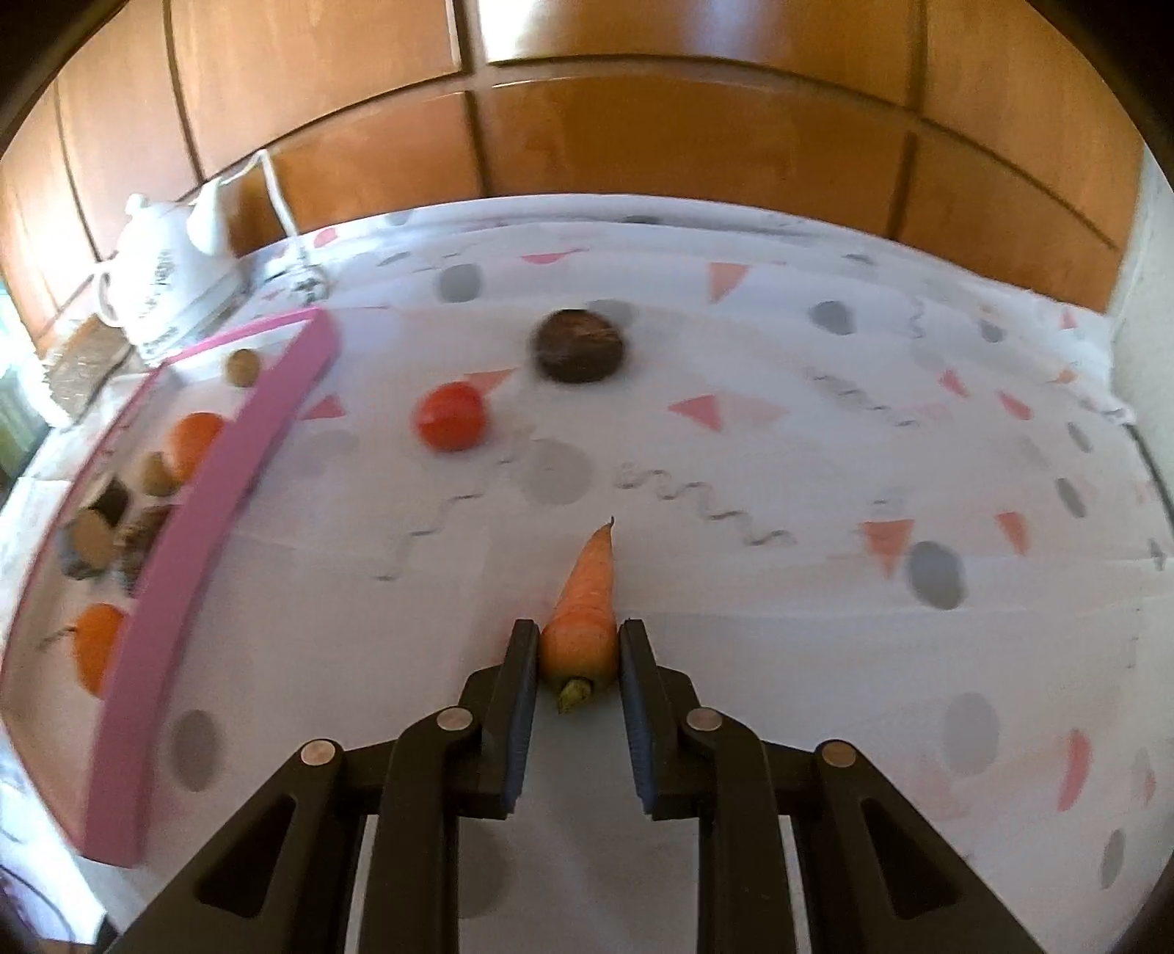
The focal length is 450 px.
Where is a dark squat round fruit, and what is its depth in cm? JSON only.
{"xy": [577, 346], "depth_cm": 19.2}
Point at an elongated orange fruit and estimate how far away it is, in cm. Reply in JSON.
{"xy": [577, 643], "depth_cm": 11.1}
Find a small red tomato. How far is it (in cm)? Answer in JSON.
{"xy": [450, 419], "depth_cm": 16.8}
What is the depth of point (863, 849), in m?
0.042
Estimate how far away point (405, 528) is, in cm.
15.6
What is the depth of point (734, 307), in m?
0.234
